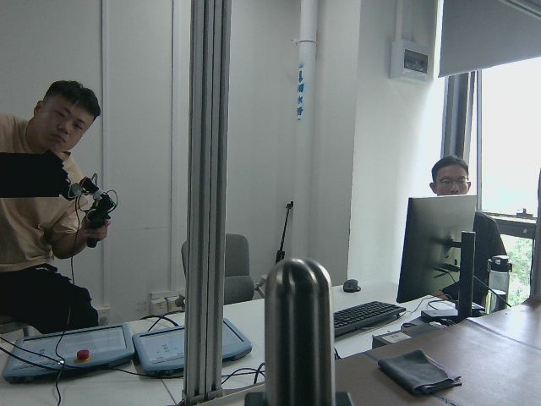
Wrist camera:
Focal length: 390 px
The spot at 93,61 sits 2313 mm from the camera.
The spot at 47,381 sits 938 mm from the camera.
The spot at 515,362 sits 884 mm from the camera.
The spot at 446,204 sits 1310 mm from the camera.
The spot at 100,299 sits 2447 mm from the camera.
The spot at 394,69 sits 2626 mm from the camera.
